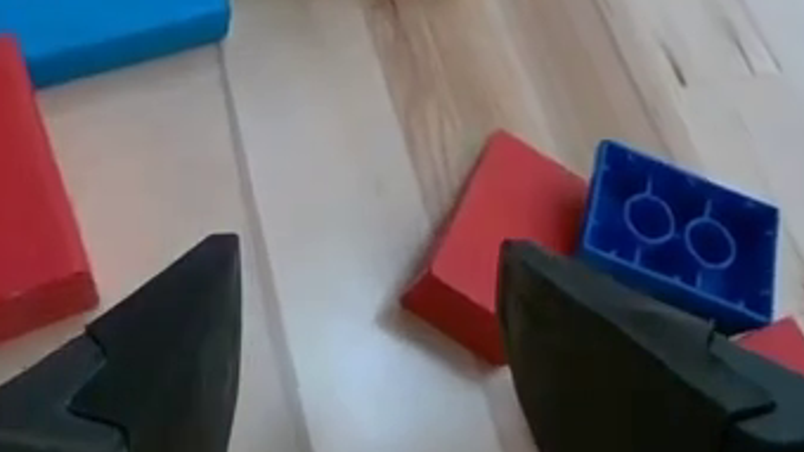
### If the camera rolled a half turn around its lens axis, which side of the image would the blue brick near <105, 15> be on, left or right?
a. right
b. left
a. right

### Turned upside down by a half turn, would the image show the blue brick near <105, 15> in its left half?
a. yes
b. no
b. no

